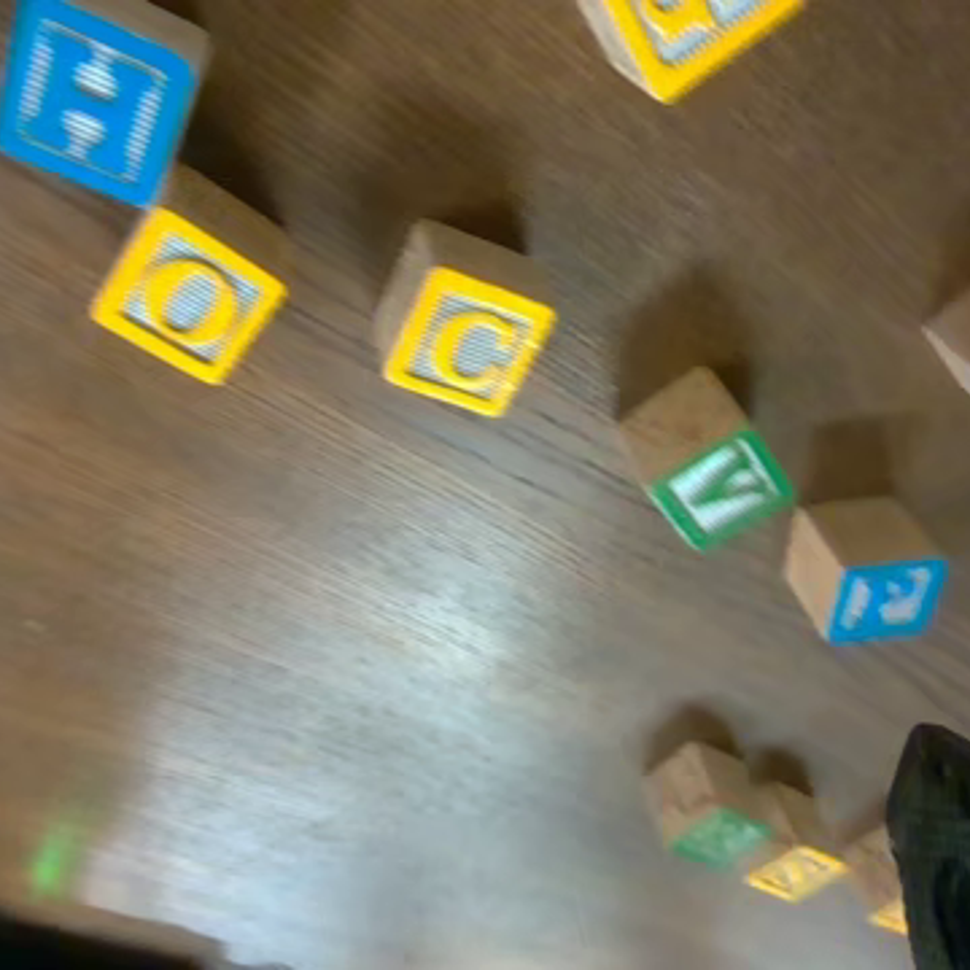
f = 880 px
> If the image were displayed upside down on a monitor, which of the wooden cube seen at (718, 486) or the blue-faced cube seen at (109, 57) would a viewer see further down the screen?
the blue-faced cube
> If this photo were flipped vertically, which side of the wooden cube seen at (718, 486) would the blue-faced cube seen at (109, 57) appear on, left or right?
left
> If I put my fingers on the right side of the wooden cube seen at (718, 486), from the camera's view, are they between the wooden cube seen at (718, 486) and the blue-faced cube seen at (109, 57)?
no
